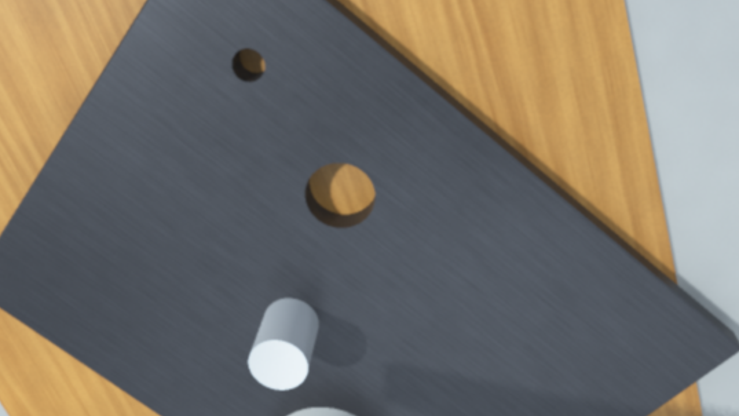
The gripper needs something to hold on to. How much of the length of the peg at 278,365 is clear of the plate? 0.8 inches
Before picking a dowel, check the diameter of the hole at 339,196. 0.7 inches
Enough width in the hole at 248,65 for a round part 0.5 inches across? no
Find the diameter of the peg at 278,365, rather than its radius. 0.6 inches
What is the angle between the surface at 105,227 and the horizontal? 0°
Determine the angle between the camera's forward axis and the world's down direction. 25°
